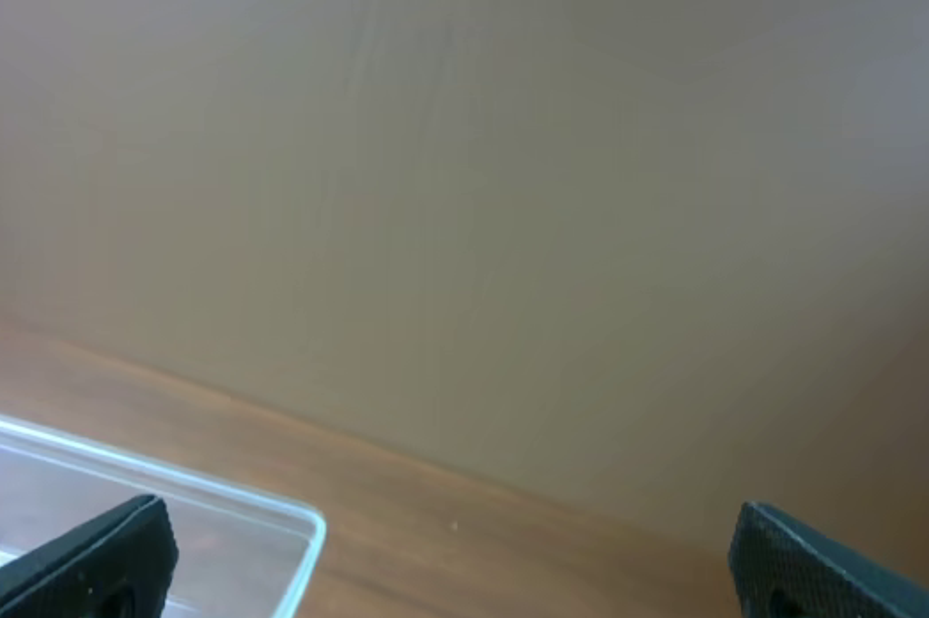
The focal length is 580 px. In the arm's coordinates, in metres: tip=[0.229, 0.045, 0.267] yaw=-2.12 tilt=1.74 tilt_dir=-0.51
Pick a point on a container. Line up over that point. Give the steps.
Container: at (2, 480)
Going straight down, the gripper lands: below the image
Offset right in the image ≈ -0.266 m
Offset up in the image ≈ 0.268 m
Image right, in the arm's axes = (cos(yaw), sin(yaw)) = (cos(-2.12), sin(-2.12)) = (-0.522, -0.853)
Image up, in the arm's axes = (-sin(yaw), cos(yaw)) = (0.853, -0.522)
Move = offset right × image right + offset up × image up = -0.266 × (-0.522, -0.853) + 0.268 × (0.853, -0.522) = (0.367, 0.087) m
Target = tip + move = (0.229, 0.045) + (0.367, 0.087) = (0.596, 0.132) m
Length of the move = √(0.367² + 0.087²) = 0.377 m
Lined up to begin with (within 0.02 m)? 0.377 ≥ 0.02, so no
